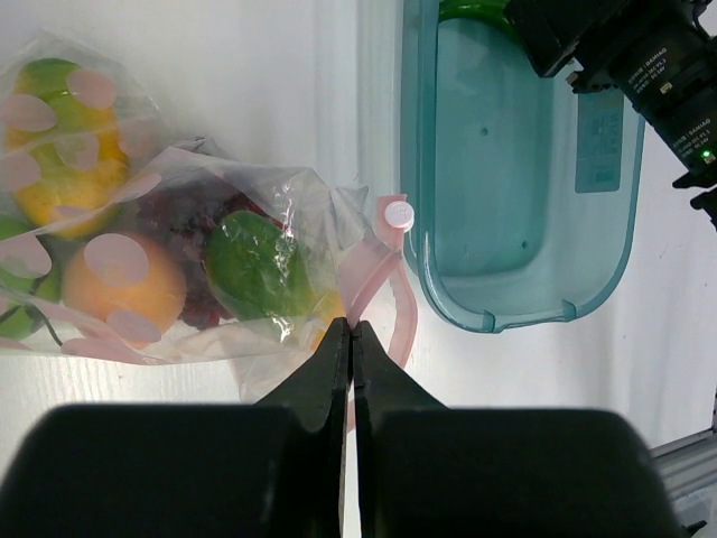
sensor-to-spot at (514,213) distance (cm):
48.0
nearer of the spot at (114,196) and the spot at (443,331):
spot at (114,196)
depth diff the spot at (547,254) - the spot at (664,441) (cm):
-16.8
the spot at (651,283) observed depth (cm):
59.7
